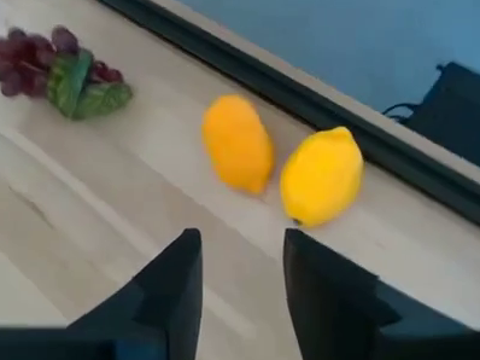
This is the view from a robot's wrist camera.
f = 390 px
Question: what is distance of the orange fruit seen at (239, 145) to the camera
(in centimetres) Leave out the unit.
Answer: 27.6

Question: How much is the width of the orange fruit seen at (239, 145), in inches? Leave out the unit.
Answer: 1.8

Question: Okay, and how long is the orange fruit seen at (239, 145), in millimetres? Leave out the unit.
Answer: 76

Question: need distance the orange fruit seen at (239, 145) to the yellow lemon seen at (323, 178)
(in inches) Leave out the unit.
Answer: 2.4

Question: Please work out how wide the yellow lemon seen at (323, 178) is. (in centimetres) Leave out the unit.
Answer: 5.8

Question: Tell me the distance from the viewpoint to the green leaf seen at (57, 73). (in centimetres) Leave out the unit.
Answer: 30.8

